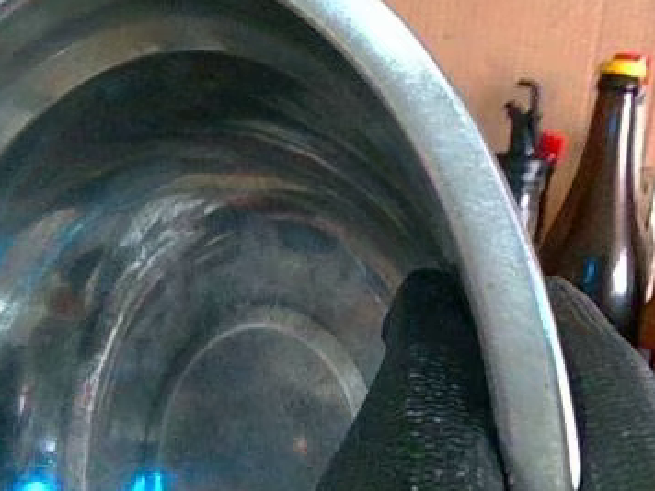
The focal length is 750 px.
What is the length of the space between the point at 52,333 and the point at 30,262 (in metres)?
0.015

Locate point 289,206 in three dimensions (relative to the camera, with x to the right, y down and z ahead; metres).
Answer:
(-0.006, -0.007, 0.133)

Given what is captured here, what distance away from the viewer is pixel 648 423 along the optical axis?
2.40 inches

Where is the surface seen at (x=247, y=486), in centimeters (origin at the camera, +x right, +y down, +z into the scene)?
(-1.4, 4.4, 13.8)

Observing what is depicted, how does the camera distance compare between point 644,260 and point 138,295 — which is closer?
point 138,295

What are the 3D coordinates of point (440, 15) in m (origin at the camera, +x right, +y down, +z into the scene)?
(0.086, -0.174, 0.556)

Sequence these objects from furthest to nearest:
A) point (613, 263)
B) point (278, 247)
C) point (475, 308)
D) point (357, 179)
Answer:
point (613, 263) > point (278, 247) > point (357, 179) > point (475, 308)

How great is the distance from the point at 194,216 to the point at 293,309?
0.027 m

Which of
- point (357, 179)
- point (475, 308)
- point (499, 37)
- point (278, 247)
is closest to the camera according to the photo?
point (475, 308)

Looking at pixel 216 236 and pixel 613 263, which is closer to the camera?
pixel 216 236

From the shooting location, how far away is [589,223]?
42.8 cm

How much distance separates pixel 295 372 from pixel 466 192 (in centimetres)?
7.6

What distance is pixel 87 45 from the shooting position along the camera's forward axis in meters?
0.121

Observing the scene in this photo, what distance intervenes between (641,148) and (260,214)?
36.3 centimetres

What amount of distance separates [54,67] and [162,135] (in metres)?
0.020

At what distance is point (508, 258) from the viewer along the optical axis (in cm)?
6.4

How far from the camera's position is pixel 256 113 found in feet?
0.397

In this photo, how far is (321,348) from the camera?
13.2cm

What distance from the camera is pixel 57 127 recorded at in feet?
0.446

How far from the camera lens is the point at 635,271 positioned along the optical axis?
1.389 feet

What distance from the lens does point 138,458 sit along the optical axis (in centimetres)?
15.3

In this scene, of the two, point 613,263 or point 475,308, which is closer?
point 475,308
